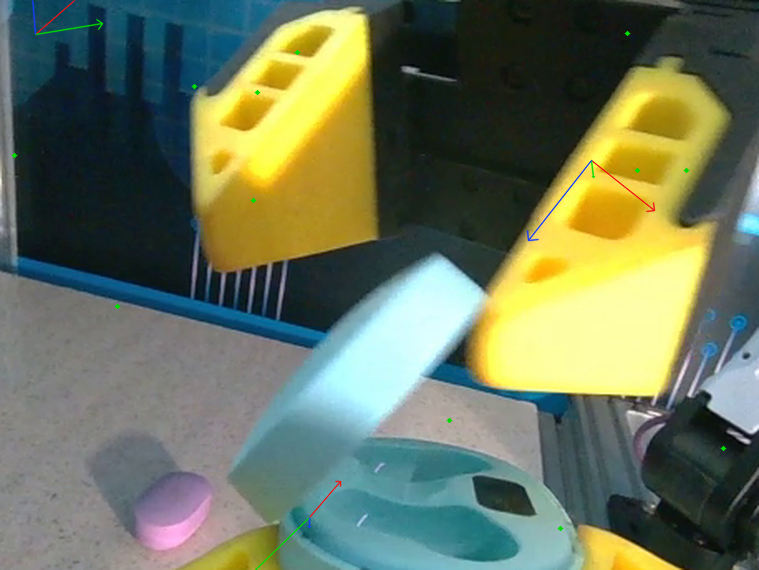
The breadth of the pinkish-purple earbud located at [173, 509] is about 0.058 meters.
